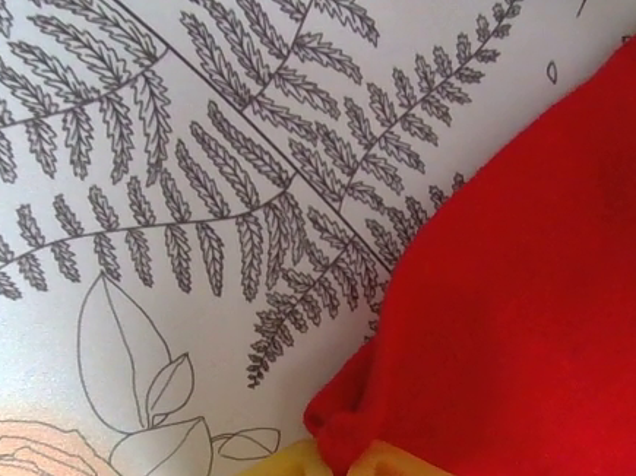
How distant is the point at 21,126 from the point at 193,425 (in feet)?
0.168

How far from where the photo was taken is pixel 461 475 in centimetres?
9.3

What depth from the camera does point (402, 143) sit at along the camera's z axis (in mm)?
88

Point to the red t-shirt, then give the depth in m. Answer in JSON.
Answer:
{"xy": [616, 273], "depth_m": 0.091}

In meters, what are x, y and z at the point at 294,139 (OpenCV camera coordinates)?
(-0.003, -0.015, 0.086)

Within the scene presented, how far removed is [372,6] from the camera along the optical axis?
0.084 m

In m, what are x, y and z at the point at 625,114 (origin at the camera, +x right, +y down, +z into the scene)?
(0.047, -0.019, 0.087)

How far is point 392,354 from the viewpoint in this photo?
8.9cm

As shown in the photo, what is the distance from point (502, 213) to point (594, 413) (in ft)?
0.129

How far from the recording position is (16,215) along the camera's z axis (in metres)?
0.082

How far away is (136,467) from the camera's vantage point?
0.295 ft

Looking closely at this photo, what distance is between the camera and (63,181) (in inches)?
3.23

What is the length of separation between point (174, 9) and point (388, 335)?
57 mm

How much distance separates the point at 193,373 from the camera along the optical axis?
0.089 metres
